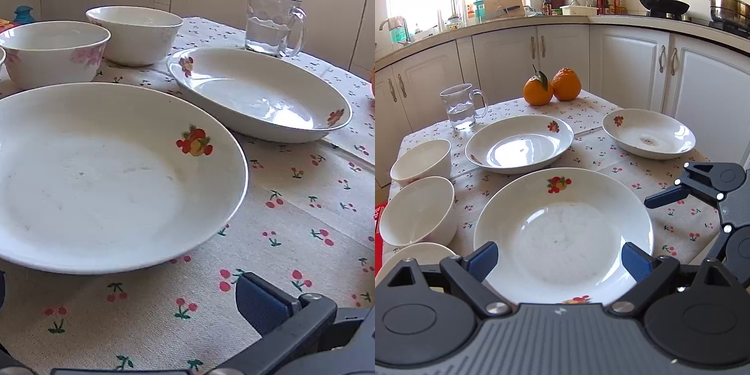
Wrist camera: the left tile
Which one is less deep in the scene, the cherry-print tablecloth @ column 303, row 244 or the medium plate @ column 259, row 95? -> The cherry-print tablecloth.
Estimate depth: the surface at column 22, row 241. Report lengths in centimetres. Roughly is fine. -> Approx. 17 centimetres.
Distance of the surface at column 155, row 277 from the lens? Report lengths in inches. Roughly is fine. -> Approx. 7 inches.
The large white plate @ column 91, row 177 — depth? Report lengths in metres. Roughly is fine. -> Approx. 0.22 metres.
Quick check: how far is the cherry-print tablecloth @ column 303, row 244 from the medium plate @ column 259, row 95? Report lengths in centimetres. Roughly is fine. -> Approx. 22 centimetres.
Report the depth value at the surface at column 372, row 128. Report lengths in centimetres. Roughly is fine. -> Approx. 38 centimetres.
